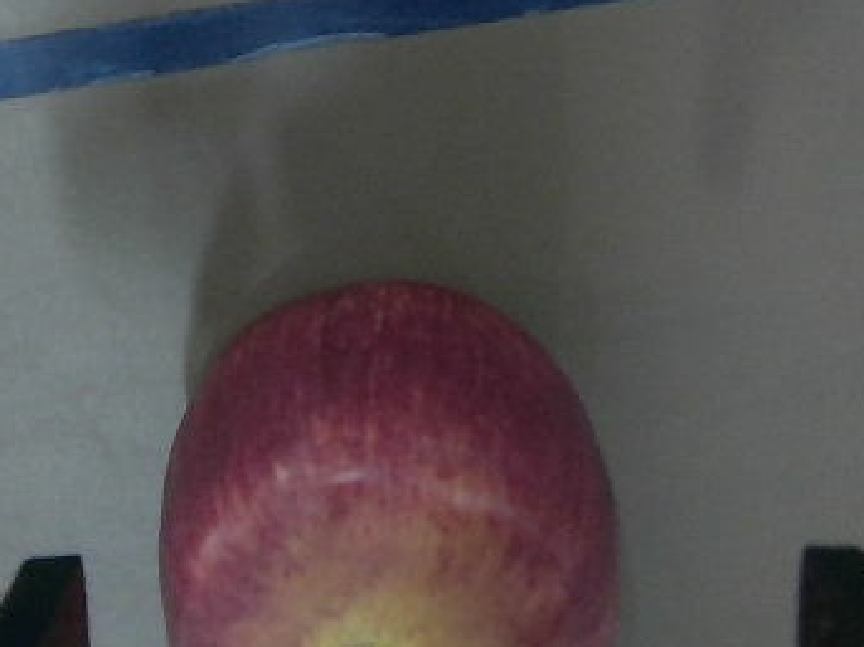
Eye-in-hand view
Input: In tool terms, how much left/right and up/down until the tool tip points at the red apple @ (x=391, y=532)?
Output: Left: 0.2 inches, then up: 0.3 inches.
